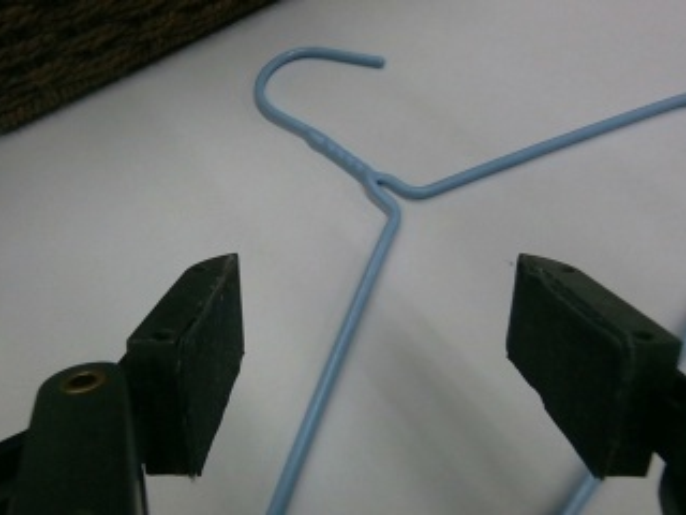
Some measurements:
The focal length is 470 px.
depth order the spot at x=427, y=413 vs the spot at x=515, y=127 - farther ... the spot at x=515, y=127
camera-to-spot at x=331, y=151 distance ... 7.7 inches
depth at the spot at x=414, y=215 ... 7.0 inches
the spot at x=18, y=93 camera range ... 7.7 inches
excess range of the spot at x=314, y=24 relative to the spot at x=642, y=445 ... 6.5 inches
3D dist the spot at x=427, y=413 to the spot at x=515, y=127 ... 4.9 inches
